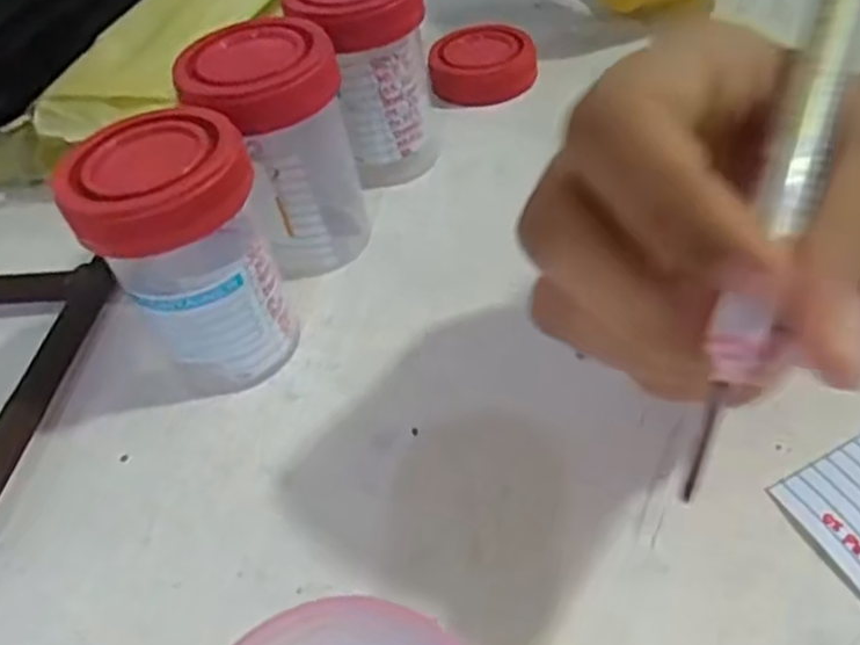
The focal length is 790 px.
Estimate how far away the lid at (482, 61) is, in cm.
32.1
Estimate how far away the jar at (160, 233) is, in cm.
20.5
